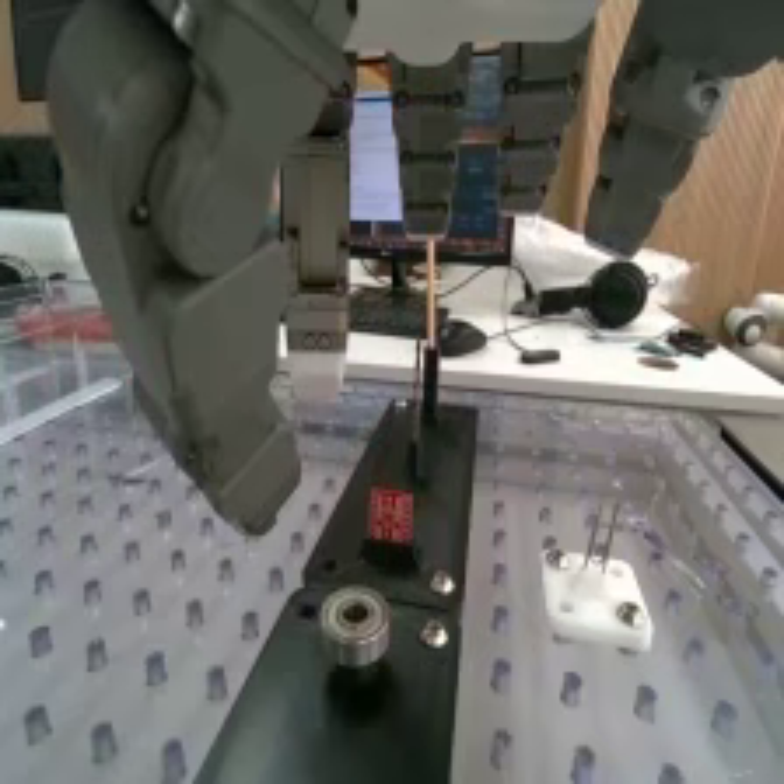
From the image, the width of the bearing is estimated at 20 millimeters.
Relative to the camera, the bearing sits at a depth of 154 millimeters.
